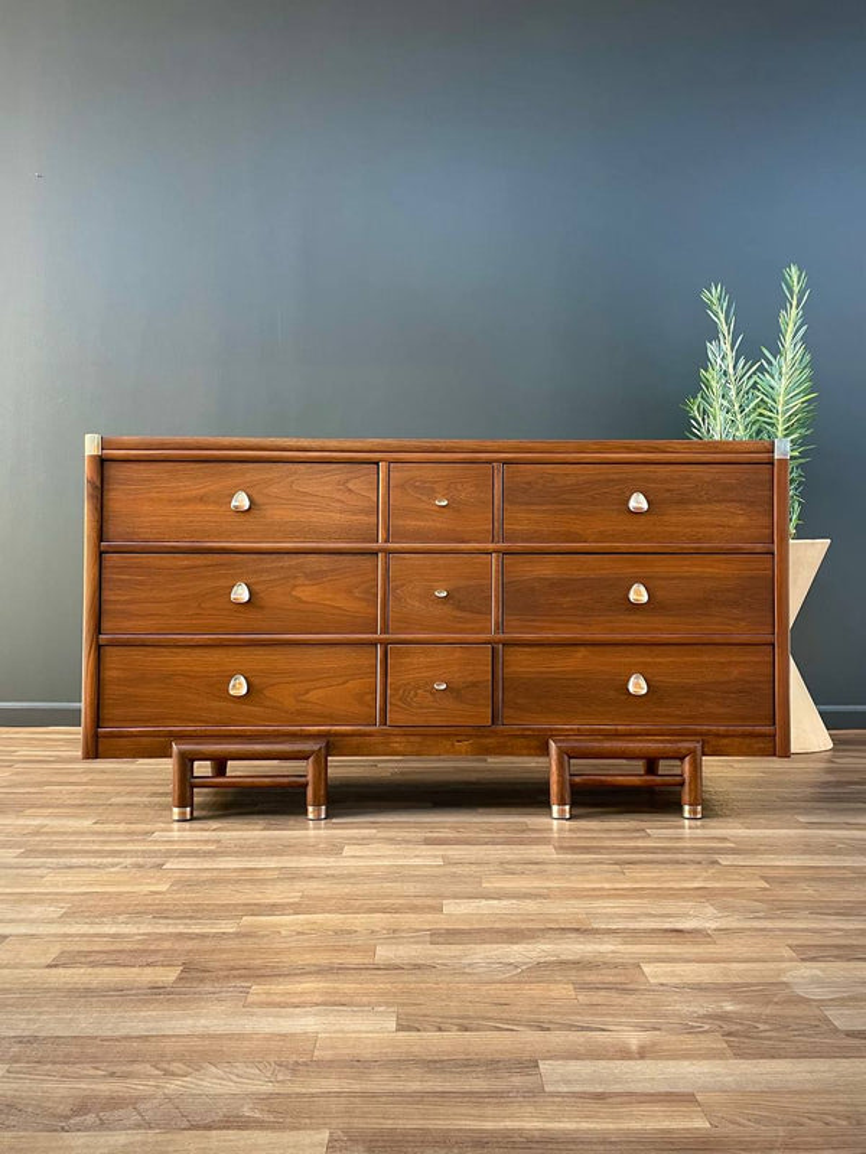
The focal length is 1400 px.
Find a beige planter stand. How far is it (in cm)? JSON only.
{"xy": [800, 694], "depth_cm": 367.2}
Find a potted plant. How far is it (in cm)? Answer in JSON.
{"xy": [768, 416], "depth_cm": 367.6}
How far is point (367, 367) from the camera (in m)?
4.019
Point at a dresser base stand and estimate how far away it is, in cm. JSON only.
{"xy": [625, 779], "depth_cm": 288.8}
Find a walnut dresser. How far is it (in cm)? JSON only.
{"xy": [435, 596], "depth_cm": 286.8}
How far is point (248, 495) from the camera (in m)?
2.861
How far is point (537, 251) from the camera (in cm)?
403.0
